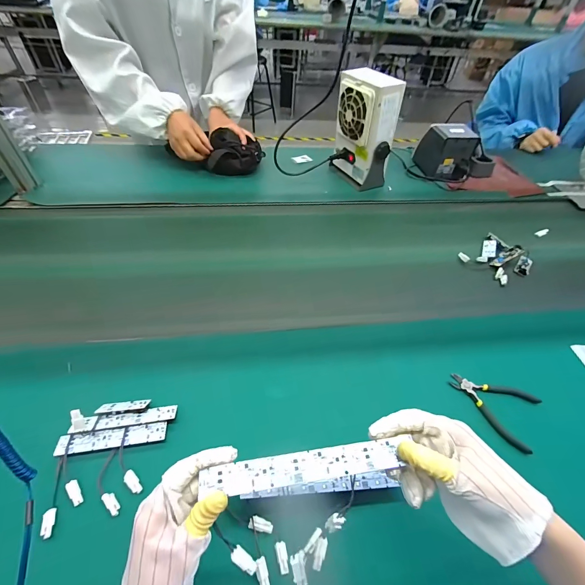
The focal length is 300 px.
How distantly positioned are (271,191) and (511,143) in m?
0.984

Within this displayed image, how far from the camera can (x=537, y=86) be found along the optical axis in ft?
3.928

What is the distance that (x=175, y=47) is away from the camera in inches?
34.27

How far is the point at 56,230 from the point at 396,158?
1004 mm

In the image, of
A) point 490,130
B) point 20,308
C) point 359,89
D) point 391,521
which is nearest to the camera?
point 391,521

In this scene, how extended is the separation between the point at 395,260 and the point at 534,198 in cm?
38.7

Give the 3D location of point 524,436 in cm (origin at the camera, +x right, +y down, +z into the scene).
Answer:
(48.4, 30.1, 63.0)

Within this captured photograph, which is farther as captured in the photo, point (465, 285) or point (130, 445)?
point (465, 285)

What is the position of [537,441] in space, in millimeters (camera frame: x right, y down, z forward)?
(498, 303, 615)

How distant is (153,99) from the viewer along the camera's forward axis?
785 millimetres

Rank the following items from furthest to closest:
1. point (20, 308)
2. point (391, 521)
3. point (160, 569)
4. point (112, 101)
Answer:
point (112, 101), point (20, 308), point (391, 521), point (160, 569)

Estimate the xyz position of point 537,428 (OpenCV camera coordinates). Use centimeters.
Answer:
(49.9, 27.6, 61.5)

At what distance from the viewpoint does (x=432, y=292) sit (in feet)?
2.788

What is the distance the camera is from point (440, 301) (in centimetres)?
82.8

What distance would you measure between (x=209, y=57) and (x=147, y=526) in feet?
3.742

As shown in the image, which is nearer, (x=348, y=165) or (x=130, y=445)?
(x=130, y=445)

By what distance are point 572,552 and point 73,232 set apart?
1019 mm

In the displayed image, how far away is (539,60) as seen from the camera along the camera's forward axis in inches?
45.67

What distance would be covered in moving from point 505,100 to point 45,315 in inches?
69.65

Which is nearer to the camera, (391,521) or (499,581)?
(499,581)

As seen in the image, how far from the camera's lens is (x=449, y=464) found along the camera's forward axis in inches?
10.05

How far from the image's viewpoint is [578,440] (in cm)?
56.3

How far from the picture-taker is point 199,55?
2.978ft
